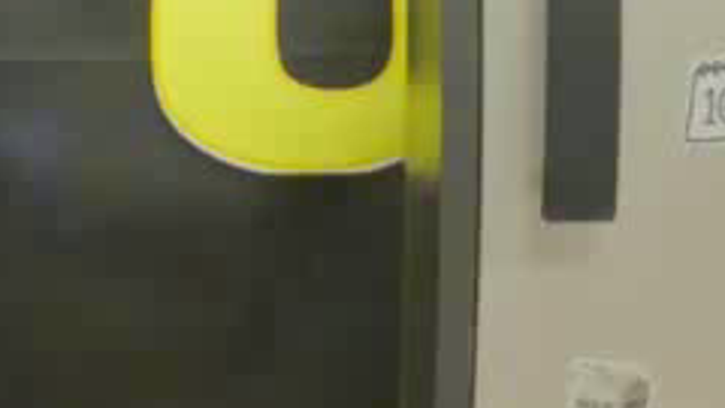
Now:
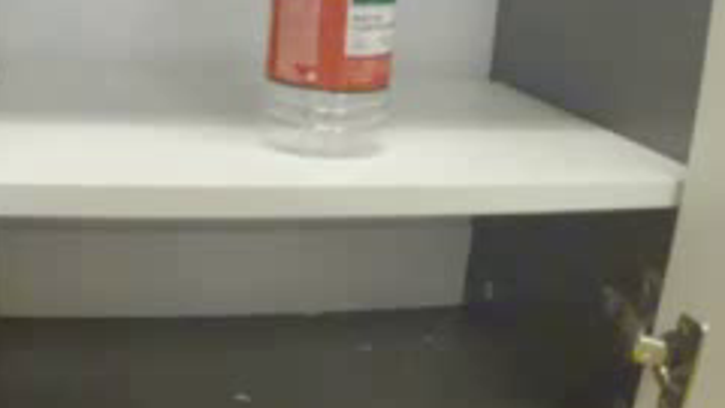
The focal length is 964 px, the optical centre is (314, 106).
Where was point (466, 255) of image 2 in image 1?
out of view
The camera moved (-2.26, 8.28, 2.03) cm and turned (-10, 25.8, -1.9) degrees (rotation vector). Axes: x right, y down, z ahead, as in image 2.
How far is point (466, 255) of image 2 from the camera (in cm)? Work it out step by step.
Match in image 1: out of view, so can't triangulate
Depth by eye ≈ 77.5 cm
